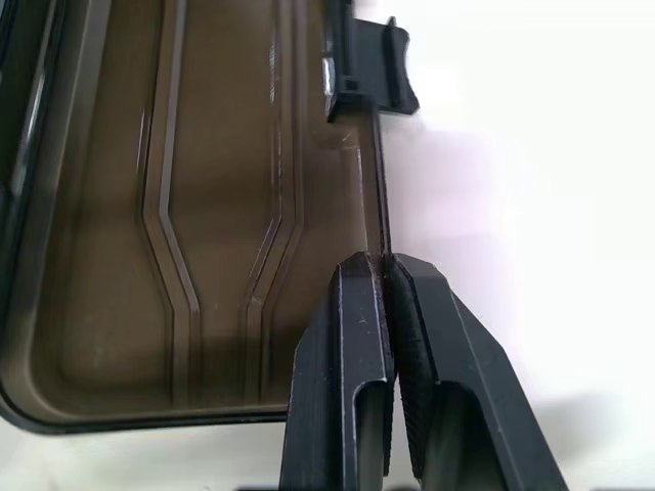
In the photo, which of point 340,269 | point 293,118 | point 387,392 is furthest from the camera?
point 293,118

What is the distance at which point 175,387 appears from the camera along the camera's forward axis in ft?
0.300

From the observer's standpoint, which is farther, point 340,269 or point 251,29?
point 251,29

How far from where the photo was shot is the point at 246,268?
4.02 inches

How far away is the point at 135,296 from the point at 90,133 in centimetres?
4.9

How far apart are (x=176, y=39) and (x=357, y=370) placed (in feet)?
0.386

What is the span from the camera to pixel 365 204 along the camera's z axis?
0.111 metres

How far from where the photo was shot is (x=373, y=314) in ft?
0.233

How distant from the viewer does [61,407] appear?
90 millimetres

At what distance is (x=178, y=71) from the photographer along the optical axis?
0.123m

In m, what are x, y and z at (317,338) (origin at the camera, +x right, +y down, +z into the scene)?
(-0.001, 0.016, 0.068)

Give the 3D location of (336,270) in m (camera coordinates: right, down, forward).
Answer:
(0.003, 0.005, 0.088)

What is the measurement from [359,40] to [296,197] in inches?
2.05

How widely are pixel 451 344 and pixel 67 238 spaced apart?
9.5 cm

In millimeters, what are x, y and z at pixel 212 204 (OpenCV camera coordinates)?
(-30, -11, 109)

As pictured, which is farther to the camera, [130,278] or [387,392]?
[130,278]

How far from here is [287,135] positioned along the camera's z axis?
116mm

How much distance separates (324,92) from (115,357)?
91mm

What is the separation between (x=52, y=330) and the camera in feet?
0.308

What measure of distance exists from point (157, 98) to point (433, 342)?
105mm

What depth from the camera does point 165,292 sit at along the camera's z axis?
10.0 centimetres

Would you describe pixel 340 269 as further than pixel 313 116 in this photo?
No

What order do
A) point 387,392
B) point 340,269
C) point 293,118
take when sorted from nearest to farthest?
point 387,392 < point 340,269 < point 293,118
